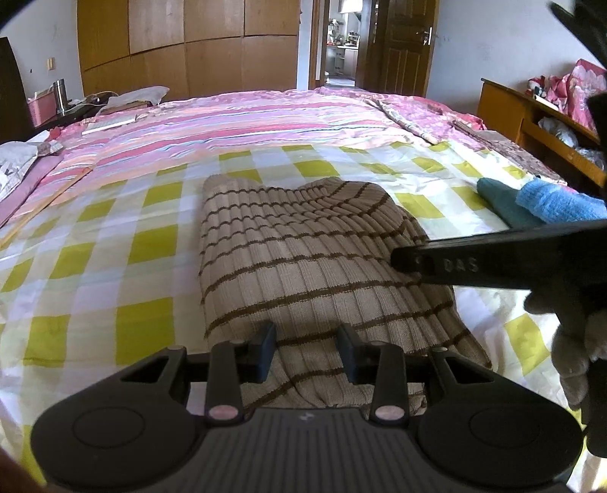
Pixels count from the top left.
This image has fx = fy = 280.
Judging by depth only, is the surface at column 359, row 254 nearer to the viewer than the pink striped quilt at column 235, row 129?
yes
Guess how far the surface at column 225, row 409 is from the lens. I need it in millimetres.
61mm
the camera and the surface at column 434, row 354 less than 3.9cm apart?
no
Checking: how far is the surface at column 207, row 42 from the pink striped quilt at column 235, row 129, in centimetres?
161.4cm
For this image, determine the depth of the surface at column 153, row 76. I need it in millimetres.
1482mm
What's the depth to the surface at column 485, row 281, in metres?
0.102m
